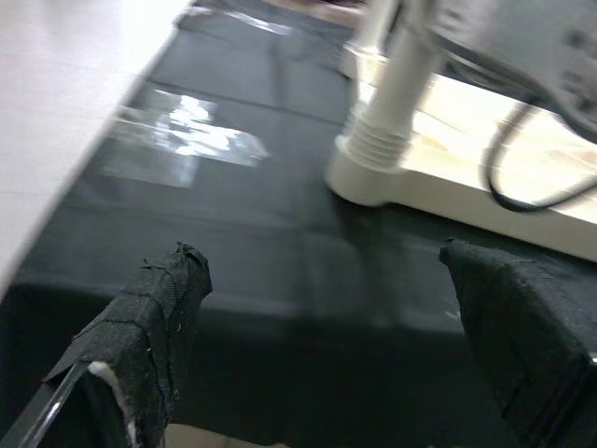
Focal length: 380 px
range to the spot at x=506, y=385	7.5 centimeters.
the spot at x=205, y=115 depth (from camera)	33.2 centimeters.
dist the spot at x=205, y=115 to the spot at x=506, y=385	31.4 centimeters.
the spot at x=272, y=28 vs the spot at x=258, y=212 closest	The spot at x=258, y=212.
